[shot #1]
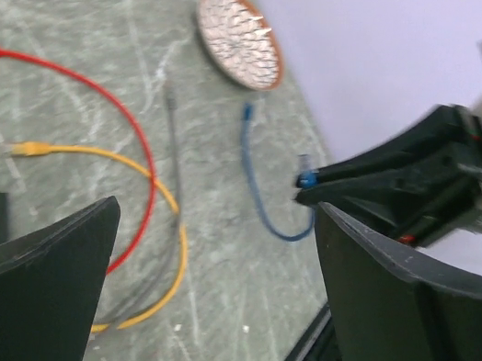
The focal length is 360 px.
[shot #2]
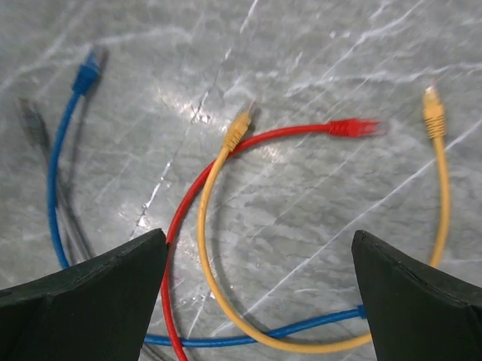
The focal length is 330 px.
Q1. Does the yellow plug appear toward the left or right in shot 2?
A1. right

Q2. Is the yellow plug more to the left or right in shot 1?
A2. left

